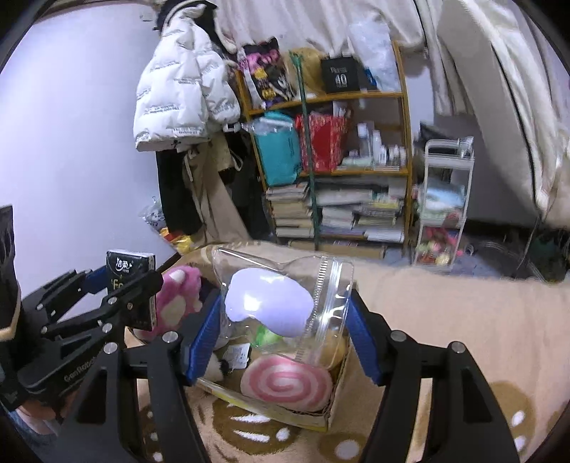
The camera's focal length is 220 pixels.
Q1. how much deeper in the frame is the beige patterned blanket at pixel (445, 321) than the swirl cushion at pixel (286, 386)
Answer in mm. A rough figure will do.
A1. around 94 mm

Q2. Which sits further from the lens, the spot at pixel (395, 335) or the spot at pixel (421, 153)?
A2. the spot at pixel (421, 153)

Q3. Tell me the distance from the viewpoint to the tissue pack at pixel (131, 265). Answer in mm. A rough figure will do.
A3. around 142 mm

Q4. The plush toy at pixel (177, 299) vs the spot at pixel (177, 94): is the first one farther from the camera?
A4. nope

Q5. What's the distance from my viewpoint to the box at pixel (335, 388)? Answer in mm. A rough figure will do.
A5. around 127 mm

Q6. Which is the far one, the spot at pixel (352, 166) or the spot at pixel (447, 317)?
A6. the spot at pixel (352, 166)

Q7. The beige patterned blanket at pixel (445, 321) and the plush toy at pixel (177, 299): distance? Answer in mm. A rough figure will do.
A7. around 369 mm

